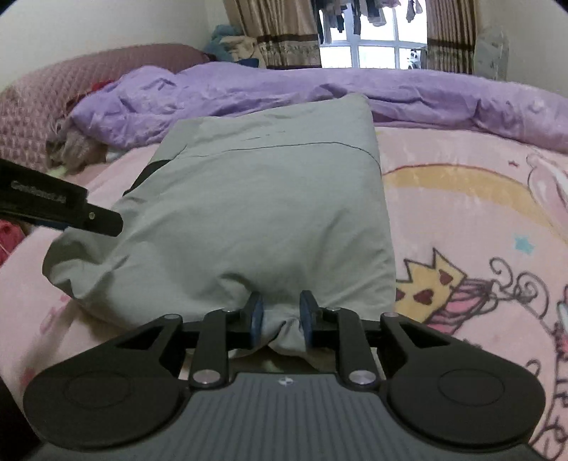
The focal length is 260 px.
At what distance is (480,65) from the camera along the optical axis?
1.467 m

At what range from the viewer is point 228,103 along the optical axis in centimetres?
53.1

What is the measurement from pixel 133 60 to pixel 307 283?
5.472ft

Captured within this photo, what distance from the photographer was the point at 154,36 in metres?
1.413

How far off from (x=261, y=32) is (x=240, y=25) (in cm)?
39.5

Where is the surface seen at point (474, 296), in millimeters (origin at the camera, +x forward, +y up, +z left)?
(149, -43, -133)

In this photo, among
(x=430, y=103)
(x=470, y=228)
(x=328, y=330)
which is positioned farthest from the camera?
(x=430, y=103)

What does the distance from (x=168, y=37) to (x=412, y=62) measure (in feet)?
8.332

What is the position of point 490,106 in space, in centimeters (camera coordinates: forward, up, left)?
(39.1, 28.3, -44.4)

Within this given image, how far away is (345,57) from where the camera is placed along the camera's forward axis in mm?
3076

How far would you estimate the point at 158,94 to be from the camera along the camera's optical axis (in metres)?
0.703

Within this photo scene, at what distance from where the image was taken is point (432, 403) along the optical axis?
0.140 feet

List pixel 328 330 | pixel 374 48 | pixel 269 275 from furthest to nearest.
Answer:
1. pixel 374 48
2. pixel 269 275
3. pixel 328 330

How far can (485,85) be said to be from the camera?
1.641 ft

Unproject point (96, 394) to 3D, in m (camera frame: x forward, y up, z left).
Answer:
(0.041, -0.037, 0.044)

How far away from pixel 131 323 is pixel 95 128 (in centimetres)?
74.2

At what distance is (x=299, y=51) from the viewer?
1885 mm

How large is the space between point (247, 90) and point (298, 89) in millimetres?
149

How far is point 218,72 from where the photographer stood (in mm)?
1276

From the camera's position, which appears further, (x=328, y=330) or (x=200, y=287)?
(x=200, y=287)

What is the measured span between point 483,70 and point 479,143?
217.3 cm

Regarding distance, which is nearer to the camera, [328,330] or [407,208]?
[328,330]

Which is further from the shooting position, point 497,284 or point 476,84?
point 476,84
